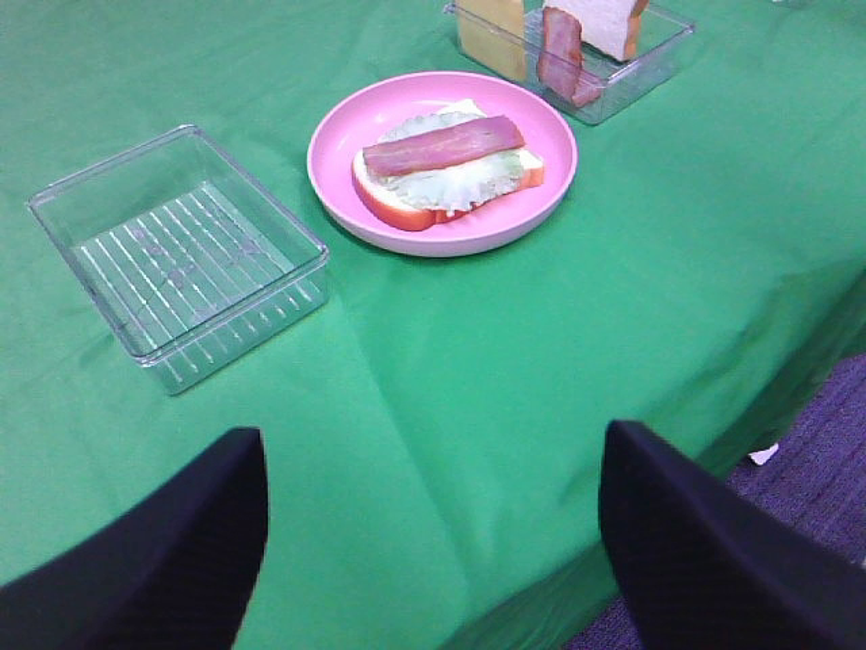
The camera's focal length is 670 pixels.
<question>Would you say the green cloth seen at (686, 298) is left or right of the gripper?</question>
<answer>right</answer>
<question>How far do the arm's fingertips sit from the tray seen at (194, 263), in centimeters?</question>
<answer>41.3 centimeters</answer>
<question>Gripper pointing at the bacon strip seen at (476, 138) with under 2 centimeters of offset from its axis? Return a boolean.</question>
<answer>false</answer>
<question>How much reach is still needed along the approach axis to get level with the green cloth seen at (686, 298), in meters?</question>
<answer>0.325 meters</answer>
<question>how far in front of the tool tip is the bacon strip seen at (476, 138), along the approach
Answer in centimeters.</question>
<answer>43.2 centimeters</answer>
